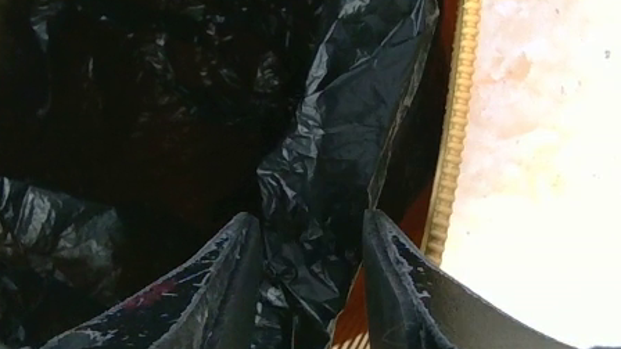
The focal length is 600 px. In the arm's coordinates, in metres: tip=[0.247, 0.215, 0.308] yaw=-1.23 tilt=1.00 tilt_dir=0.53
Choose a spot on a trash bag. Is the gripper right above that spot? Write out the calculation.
Trash bag: at (132, 38)
Spot straight below the gripper: (310, 221)
Gap right in the image: about -0.136 m
Gap up in the image: about 0.089 m
Image right, in the arm's axes = (cos(yaw), sin(yaw)) = (cos(-1.23), sin(-1.23)) = (0.334, -0.942)
Image up, in the arm's axes = (-sin(yaw), cos(yaw)) = (0.942, 0.334)
Move = gap right * image right + gap up * image up = -0.136 * (0.334, -0.942) + 0.089 * (0.942, 0.334) = (0.038, 0.158) m
Goal = tip + move = (0.247, 0.215) + (0.038, 0.158) = (0.285, 0.373) m
Length of the move = sqrt(0.038^2 + 0.158^2) = 0.163 m
Lined up (within 0.02 m)? 0.163 >= 0.02, so no
